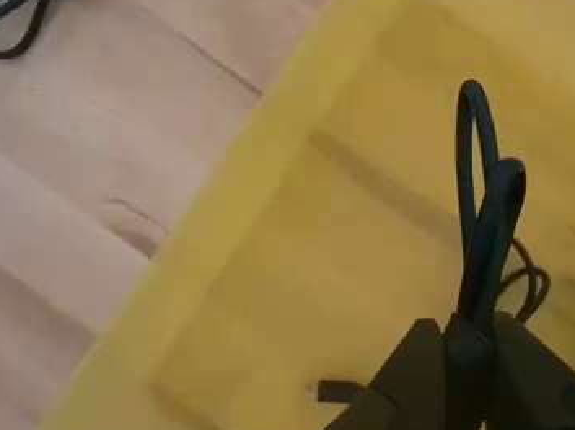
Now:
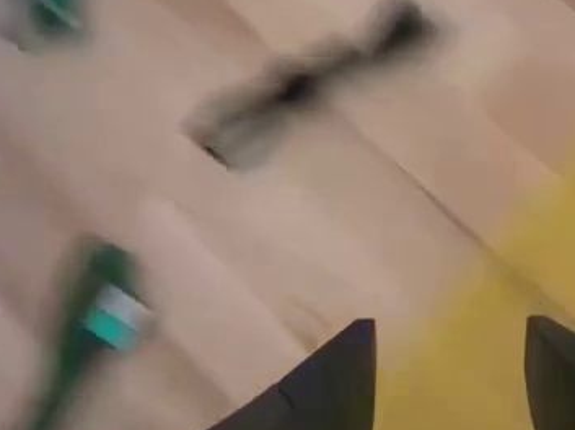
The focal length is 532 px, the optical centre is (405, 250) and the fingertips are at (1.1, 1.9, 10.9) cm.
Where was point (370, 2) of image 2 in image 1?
out of view
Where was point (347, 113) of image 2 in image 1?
out of view
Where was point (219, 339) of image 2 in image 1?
[28, 245]
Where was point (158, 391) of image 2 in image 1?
out of view
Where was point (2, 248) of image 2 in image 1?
out of view
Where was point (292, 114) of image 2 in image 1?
out of view
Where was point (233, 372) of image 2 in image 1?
[56, 280]
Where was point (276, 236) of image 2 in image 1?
[69, 130]
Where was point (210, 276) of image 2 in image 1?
[1, 179]
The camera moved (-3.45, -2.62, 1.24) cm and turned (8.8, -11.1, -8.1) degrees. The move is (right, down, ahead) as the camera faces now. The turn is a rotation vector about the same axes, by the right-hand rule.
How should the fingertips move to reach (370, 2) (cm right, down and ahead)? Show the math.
In image 1: out of view, so can't triangulate
Depth ≈ 26.9 cm
Right of the camera = (x − centre x) × depth ÷ focal length = (370 − 405) × 26.9 ÷ 532 = -1.8 cm
Down from the camera = (y − centre y) × depth ÷ focal length = (2 − 250) × 26.9 ÷ 532 = -12.5 cm
From the fingertips = (right, down, depth) − fingertips = (-1.8, -12.5, 26.9) − (1.1, 1.9, 10.9) = (-2.9, -14.4, 16.0) cm
Is that point where the fingertips would close? no
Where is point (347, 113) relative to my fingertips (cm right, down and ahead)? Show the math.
In image 1: out of view, so can't triangulate
Depth ≈ 26.2 cm
Right of the camera = (x − centre x) × depth ÷ focal length = (347 − 405) × 26.2 ÷ 532 = -2.9 cm
Down from the camera = (y − centre y) × depth ÷ focal length = (113 − 250) × 26.2 ÷ 532 = -6.7 cm
From the fingertips = (right, down, depth) − fingertips = (-2.9, -6.7, 26.2) − (1.1, 1.9, 10.9) = (-4.0, -8.6, 15.3) cm
Is that point where the fingertips would close? no
